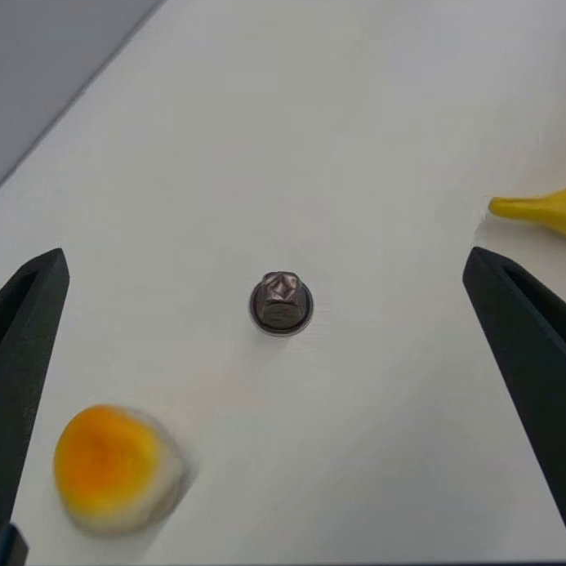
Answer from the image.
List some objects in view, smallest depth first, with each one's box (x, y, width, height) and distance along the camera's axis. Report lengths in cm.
orange and white bun: [54, 405, 131, 130], 24.1 cm
brown metal hex bolt: [249, 271, 64, 65], 27.7 cm

